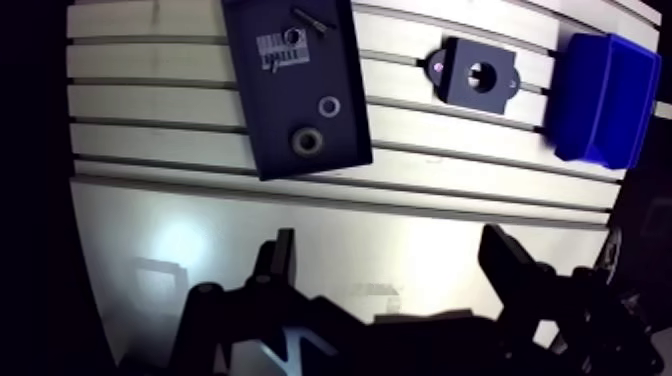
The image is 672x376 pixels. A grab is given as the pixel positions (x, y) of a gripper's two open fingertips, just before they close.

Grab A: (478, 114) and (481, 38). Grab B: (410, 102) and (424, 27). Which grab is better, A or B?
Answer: A

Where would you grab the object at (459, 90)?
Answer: [[460, 111], [474, 34]]

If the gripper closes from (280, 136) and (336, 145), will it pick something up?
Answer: Yes

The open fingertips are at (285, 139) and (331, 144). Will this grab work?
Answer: Yes

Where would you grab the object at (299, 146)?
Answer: [[283, 143], [333, 139]]

